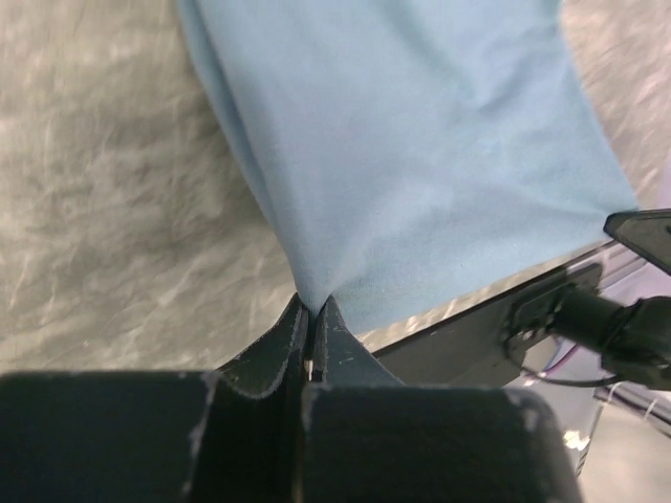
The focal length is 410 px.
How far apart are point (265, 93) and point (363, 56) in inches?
2.61

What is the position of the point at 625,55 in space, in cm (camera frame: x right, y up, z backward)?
(29.2, 20.0, -40.7)

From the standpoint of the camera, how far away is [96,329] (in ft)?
0.64

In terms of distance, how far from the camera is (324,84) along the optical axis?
0.714 ft

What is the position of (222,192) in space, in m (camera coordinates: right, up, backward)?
(-0.057, 0.032, -0.209)

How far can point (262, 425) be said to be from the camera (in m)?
0.05

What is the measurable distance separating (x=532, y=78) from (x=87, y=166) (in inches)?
11.81

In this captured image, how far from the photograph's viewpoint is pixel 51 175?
164 millimetres

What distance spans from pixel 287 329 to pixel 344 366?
0.091 ft

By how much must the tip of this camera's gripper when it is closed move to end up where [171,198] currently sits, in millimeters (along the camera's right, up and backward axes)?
(-71, 44, -45)

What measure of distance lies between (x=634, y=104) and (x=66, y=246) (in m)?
0.56

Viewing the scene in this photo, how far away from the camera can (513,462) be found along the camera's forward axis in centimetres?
2.9

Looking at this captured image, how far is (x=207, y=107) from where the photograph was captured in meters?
0.19

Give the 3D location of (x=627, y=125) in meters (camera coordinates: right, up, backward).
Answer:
(0.334, 0.147, -0.462)

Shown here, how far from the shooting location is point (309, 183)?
0.22m

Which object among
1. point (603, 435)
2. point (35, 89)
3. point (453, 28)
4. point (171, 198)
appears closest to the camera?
point (35, 89)

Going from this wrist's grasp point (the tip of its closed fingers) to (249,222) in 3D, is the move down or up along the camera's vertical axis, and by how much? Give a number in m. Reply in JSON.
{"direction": "up", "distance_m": 0.035}

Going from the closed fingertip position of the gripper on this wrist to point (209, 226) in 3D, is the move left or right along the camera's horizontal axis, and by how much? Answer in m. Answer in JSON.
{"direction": "left", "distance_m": 0.058}

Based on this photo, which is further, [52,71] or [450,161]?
[450,161]

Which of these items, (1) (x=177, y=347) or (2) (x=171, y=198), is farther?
(1) (x=177, y=347)

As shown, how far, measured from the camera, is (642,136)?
0.50 metres

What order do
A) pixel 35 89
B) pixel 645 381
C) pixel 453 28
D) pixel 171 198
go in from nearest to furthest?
1. pixel 35 89
2. pixel 171 198
3. pixel 453 28
4. pixel 645 381

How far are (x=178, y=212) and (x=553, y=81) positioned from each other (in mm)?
293

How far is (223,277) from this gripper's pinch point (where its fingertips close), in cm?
9.3

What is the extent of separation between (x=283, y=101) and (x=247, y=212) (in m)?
0.06

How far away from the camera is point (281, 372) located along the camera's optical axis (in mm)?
78

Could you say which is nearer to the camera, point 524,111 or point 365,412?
point 365,412
